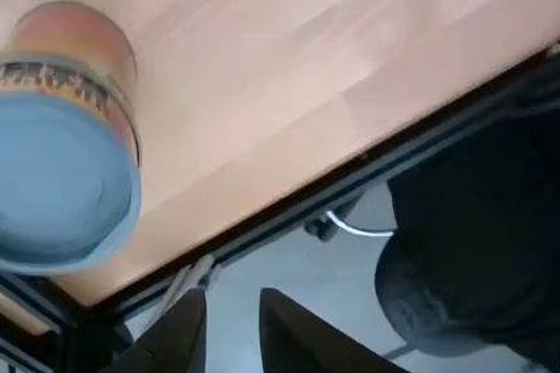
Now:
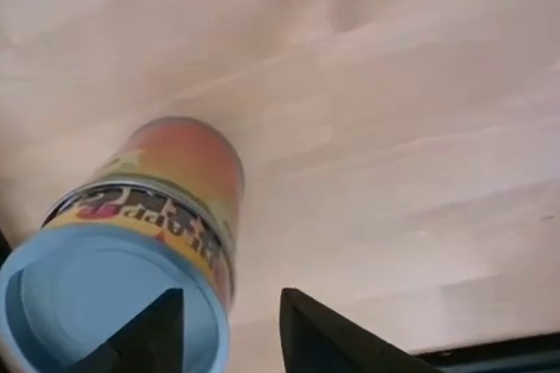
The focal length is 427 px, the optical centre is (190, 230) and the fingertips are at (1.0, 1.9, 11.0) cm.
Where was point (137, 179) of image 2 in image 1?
[13, 56]
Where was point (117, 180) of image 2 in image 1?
out of view
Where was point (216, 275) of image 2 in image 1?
[107, 115]
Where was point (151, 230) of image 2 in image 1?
[31, 88]
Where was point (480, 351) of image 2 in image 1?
[391, 142]
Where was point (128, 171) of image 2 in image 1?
[5, 53]
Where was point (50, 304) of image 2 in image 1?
out of view
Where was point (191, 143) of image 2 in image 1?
[62, 20]
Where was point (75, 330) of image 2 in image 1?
[2, 204]
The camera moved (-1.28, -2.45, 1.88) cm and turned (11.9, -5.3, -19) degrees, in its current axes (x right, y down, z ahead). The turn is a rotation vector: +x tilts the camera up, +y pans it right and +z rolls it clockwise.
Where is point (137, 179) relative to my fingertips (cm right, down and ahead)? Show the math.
In image 1: (13, 56)
Lens distortion: small
Corrected for the turn = (13, 56) rotated by (-11.9, 5.3, 19) degrees = (113, 118)
Disparity in y = 118 − 179 = -61 px
Pixels from centre = 118 − 230 = -112 px
Depth = (focal length × move down − pixels from centre × move ahead) / disparity = (427 × (-2.45) − (-112) × 1.88) / (-61) = (-1046.15 − (-210.56)) / (-61) = -835.59 / (-61) = 13.7 cm
Right of the camera = (x − centre x) × depth / focal length = (137 − 190) × 13.7 / 427 = -1.7 cm
Down from the camera = (y − centre y) × depth / focal length = (179 − 230) × 13.7 / 427 = -1.6 cm
From the fingertips = (right, down, depth) − fingertips = (-1.7, -1.6, 13.7) − (1.0, 1.9, 11.0) = (-2.7, -3.5, 2.7) cm
Between the fingers? no
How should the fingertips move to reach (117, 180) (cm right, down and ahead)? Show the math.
In image 1: out of view, so can't triangulate
Estimated depth ≈ 13.5 cm
Right of the camera = (x − centre x) × depth / focal length = (117 − 190) × 13.5 / 427 = -2.3 cm
Down from the camera = (y − centre y) × depth / focal length = (180 − 230) × 13.5 / 427 = -1.6 cm
From the fingertips = (right, down, depth) − fingertips = (-2.3, -1.6, 13.5) − (1.0, 1.9, 11.0) = (-3.3, -3.5, 2.5) cm
Between the fingers? no
